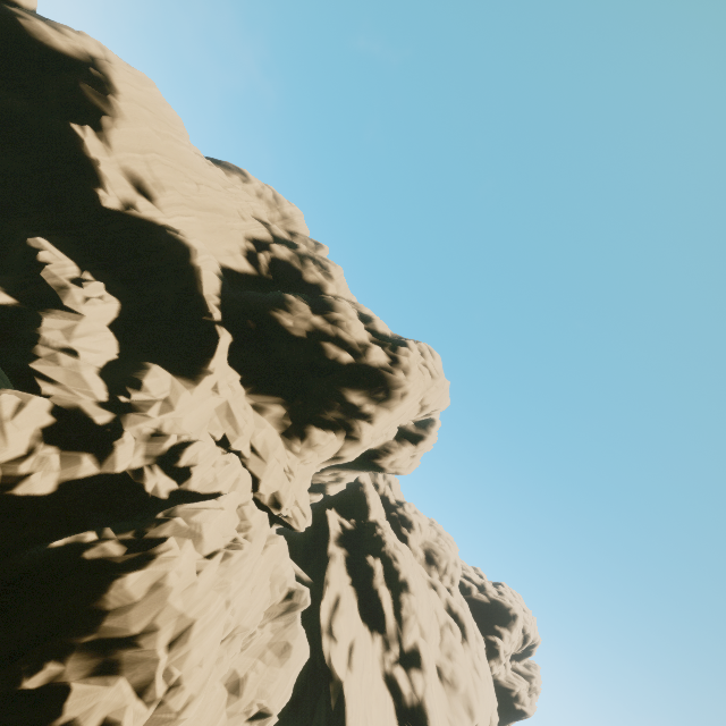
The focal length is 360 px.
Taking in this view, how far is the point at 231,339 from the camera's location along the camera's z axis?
20.6 meters

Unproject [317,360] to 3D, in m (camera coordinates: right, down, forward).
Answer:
(-2.97, -0.18, 23.48)

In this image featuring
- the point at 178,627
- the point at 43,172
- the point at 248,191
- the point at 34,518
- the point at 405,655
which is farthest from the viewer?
the point at 248,191

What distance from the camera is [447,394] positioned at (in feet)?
107

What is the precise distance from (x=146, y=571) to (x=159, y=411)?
606 cm

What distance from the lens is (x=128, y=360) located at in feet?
56.8

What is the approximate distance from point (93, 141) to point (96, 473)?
63.3 ft

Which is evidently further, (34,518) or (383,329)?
(383,329)

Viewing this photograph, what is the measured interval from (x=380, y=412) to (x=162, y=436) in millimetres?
13980

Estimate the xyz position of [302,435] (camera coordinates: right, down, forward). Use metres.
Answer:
(-3.71, 4.40, 22.19)

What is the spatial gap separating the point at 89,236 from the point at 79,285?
445 cm

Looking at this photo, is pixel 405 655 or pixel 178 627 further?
pixel 405 655

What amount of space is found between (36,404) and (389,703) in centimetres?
3096

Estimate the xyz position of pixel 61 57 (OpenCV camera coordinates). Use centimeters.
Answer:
(-1793, -1820, 2161)

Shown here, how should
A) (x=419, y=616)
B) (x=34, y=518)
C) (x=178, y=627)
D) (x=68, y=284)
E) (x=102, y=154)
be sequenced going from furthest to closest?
(x=419, y=616)
(x=102, y=154)
(x=68, y=284)
(x=178, y=627)
(x=34, y=518)

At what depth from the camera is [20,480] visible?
11.9 metres

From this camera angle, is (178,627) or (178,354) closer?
(178,627)

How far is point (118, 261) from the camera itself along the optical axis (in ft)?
66.0

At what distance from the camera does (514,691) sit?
182 feet

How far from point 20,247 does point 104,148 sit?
812 cm

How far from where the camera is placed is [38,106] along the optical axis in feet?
68.0

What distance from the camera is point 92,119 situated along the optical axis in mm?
21594

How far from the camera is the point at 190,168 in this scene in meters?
26.6
